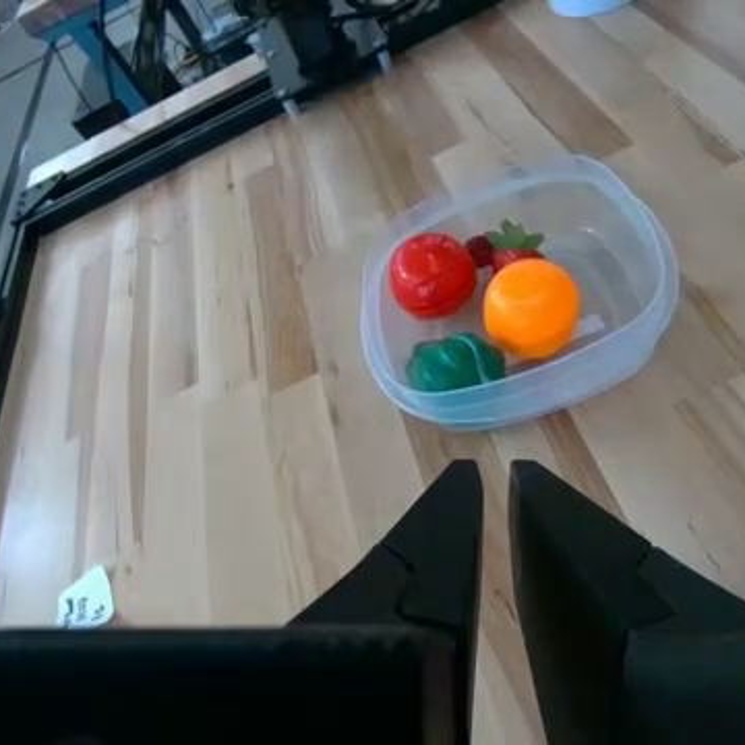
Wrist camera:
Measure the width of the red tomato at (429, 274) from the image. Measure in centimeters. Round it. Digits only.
5
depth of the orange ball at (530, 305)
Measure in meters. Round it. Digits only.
0.35
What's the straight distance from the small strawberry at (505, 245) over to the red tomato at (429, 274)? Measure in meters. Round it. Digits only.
0.06
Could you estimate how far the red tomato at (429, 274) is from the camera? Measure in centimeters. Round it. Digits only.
40
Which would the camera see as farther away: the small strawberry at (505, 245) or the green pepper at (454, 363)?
small strawberry
